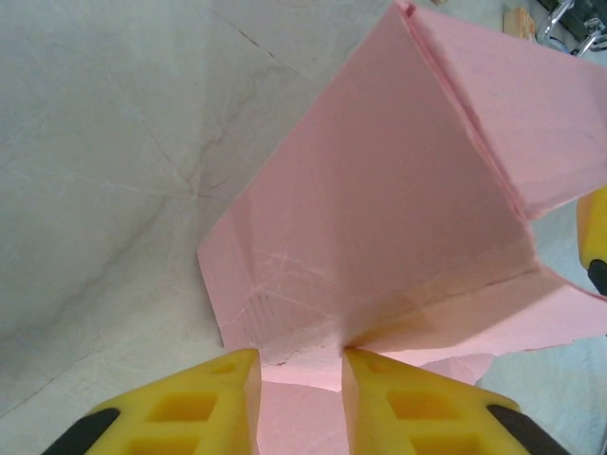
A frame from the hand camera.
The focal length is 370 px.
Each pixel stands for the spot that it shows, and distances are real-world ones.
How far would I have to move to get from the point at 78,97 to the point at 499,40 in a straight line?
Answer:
11.2 cm
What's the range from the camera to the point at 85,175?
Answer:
11.1 cm
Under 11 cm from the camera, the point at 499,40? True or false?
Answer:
True
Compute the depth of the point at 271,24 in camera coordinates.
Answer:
15.7 cm
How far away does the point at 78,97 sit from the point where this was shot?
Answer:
11.0 cm
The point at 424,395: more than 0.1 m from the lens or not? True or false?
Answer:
False
